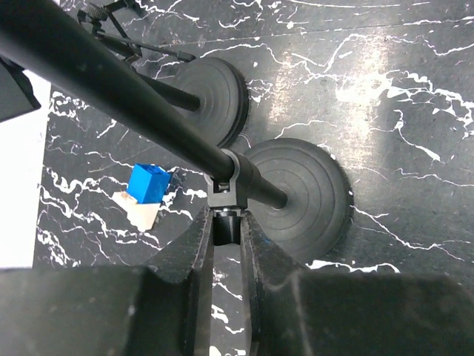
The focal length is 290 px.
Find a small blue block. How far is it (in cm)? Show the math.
Position in the image: (149, 182)
Edges: (129, 178), (165, 190)
Apparent size = √((165 − 129)² + (190 − 178)²) = 38 px
Actual size ≈ 4.5 cm
Depth = focal length × actual size ÷ apparent size = 290 × 4.5 ÷ 38 = 34.3 cm
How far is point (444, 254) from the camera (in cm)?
21.5
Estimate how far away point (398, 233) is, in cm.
23.1
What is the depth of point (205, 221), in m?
0.12
